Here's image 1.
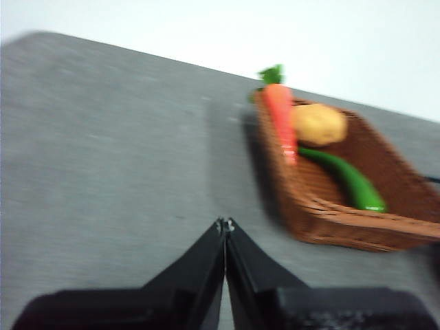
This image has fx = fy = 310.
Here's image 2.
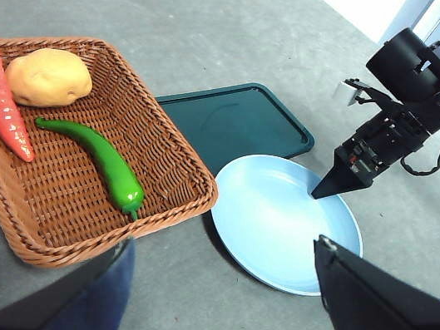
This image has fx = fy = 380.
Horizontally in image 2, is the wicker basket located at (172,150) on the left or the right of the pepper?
right

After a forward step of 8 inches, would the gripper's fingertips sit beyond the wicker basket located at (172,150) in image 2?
nope

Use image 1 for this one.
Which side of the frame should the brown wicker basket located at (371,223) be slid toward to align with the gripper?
left

